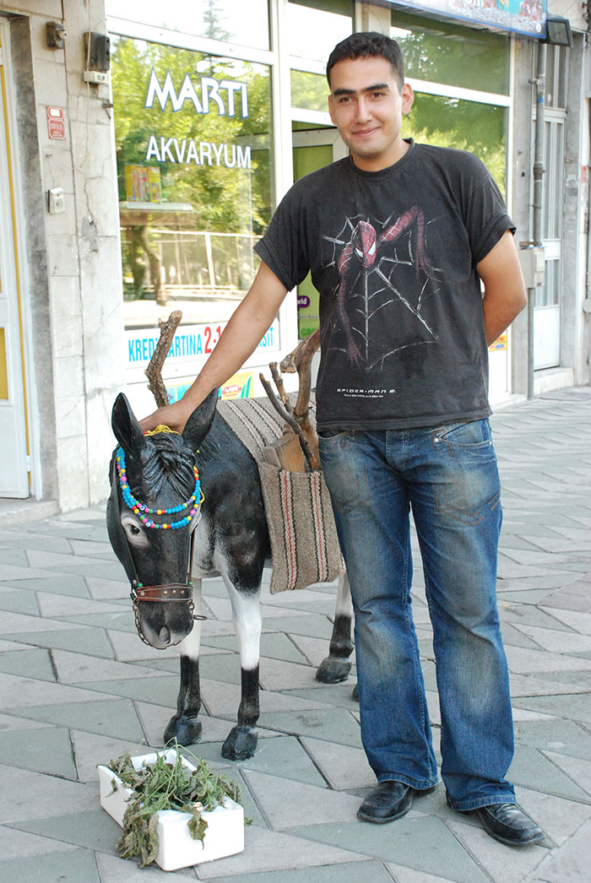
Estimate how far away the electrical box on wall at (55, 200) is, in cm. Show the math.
Opposite edges: (55, 187), (56, 214)
Physical size: about 16.0 cm
Size in the image = sqrt((56 - 55)^2 + (214 - 187)^2) = 27 px
Focal length: about 1000 px
Depth = focal length * physical size / size in the image = 1000 * 16.0 / 27 = 592.6 cm
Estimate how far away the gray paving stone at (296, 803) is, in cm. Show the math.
Opposite edges: (245, 776), (358, 803)
Physical size: about 34.0 cm
Size in the image = sqrt((358 - 245)^2 + (803 - 776)^2) = 116 px
Depth = focal length * physical size / size in the image = 1000 * 34.0 / 116 = 293.1 cm
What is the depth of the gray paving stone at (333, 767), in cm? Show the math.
Opposite edges: (301, 739), (373, 784)
Physical size: about 27.1 cm
Size in the image = sqrt((373 - 301)^2 + (784 - 739)^2) = 85 px
Depth = focal length * physical size / size in the image = 1000 * 27.1 / 85 = 318.8 cm
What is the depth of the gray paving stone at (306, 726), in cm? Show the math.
Opposite edges: (263, 713), (359, 733)
Physical size: about 33.9 cm
Size in the image = sqrt((359 - 263)^2 + (733 - 713)^2) = 98 px
Depth = focal length * physical size / size in the image = 1000 * 33.9 / 98 = 345.9 cm
